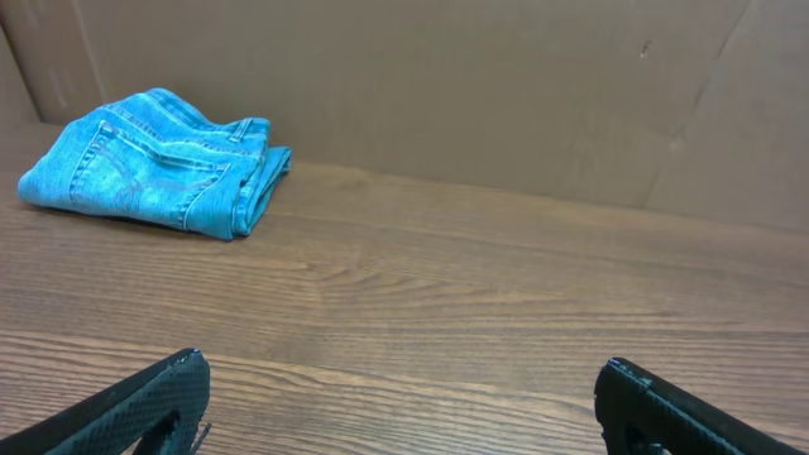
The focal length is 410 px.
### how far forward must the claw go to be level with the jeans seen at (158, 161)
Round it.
Estimated 34 cm.

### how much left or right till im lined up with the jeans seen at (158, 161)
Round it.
My estimate is 26 cm left.

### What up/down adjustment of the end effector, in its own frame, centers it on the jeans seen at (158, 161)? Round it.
It's 5 cm down.

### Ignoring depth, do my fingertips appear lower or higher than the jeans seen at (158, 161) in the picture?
In the picture, the fingertips appear lower than the jeans seen at (158, 161).

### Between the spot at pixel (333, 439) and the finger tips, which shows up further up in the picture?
The finger tips are further up in the picture.

